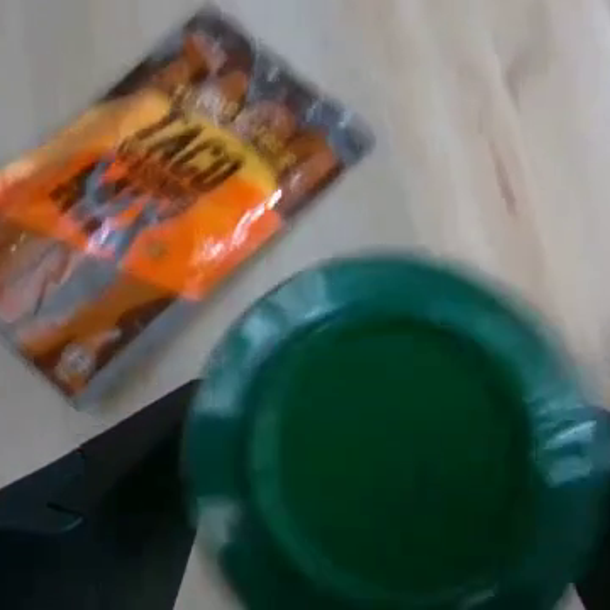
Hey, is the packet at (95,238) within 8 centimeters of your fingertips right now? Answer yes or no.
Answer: no
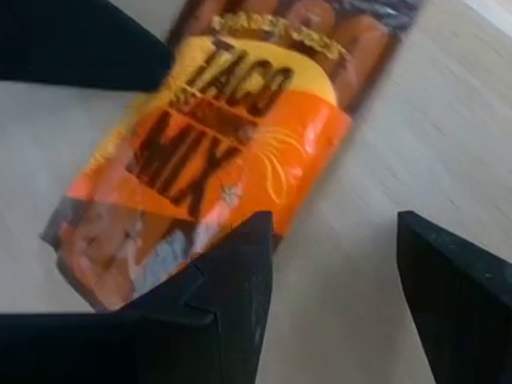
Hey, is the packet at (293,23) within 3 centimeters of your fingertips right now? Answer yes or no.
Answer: no
